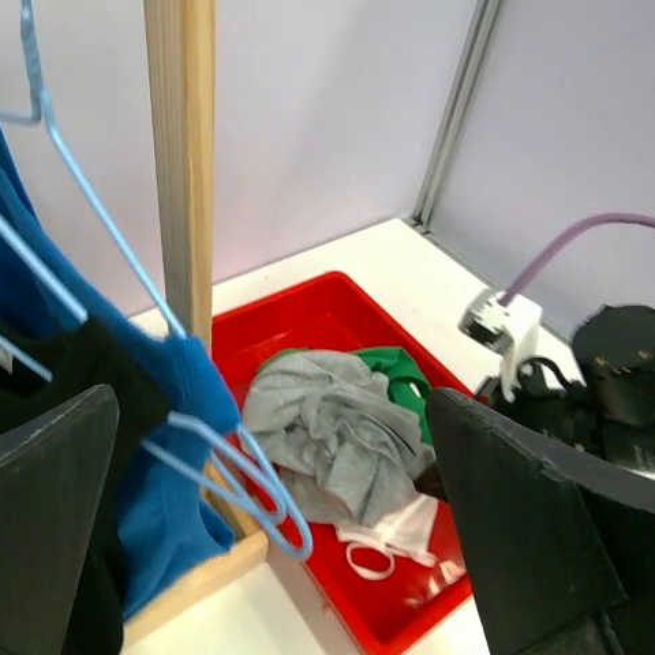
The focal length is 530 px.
Question: Quick one: depth of the white garment near [400, 535]? Give it in meters. No need to be exact.
Answer: 0.58m

Question: would the grey garment near [322, 416] be more than 0.3m across
(yes/no)
Answer: no

Question: How long is it, the grey garment near [322, 416]? Give it in meters. No need to be exact.
Answer: 0.20m

Question: Based on this photo, what's the distance between the red tray near [325, 313] and the green garment near [388, 360]? Give it in meters. No need to be exact.
Answer: 0.19m

